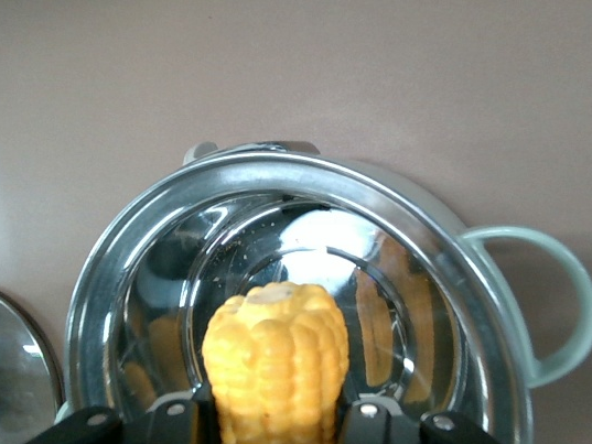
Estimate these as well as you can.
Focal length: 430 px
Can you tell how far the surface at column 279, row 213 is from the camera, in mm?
289 mm
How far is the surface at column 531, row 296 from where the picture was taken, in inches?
11.2 in
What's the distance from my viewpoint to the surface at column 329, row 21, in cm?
31.7 cm
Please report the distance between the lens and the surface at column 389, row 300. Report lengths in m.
0.284 m
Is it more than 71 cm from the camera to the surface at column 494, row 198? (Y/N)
N
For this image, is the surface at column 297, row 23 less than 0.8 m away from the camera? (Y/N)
Y
